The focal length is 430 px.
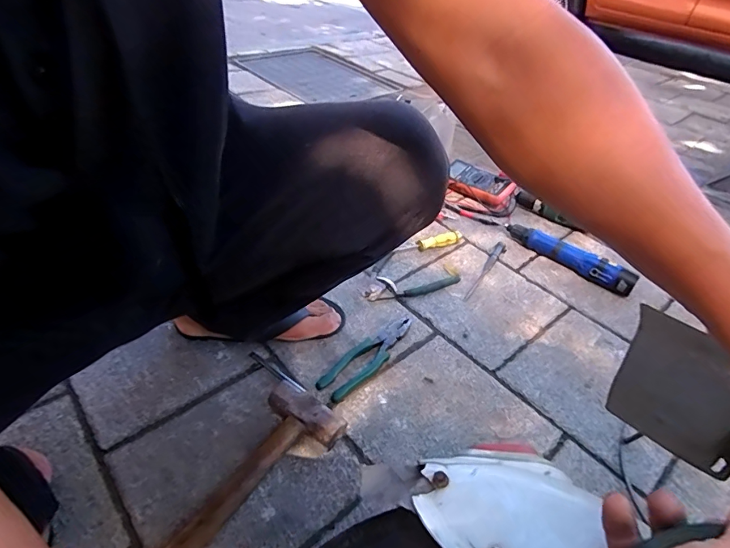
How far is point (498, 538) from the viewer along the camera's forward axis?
0.299 m

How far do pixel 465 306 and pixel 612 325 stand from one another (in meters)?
0.262

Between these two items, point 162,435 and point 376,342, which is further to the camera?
point 376,342

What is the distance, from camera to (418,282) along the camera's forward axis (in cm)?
83.1

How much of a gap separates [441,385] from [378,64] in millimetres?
1692

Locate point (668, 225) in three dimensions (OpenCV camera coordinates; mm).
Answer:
(191, -30, 265)

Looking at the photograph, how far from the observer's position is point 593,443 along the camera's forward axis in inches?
23.31

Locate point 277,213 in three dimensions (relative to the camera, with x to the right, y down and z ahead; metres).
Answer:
(-0.083, -0.059, 0.417)

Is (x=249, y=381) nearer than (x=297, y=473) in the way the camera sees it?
No

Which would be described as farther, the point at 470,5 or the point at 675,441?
the point at 675,441

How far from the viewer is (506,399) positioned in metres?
0.643

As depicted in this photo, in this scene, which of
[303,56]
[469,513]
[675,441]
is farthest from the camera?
[303,56]

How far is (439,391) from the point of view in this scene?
0.649 metres

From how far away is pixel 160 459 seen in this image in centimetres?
55.3

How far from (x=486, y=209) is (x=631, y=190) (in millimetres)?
770

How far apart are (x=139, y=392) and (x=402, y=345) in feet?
1.295

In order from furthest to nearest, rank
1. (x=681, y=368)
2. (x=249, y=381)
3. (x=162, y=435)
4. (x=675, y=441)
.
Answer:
1. (x=249, y=381)
2. (x=162, y=435)
3. (x=675, y=441)
4. (x=681, y=368)

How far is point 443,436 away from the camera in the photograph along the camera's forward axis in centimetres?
59.5

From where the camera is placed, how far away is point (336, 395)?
2.059 feet

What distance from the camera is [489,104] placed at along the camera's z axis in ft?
0.911

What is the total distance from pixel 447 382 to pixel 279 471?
27.5cm

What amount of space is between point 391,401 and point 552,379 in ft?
0.863

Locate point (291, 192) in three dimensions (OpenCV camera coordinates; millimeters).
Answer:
(-70, -78, 414)
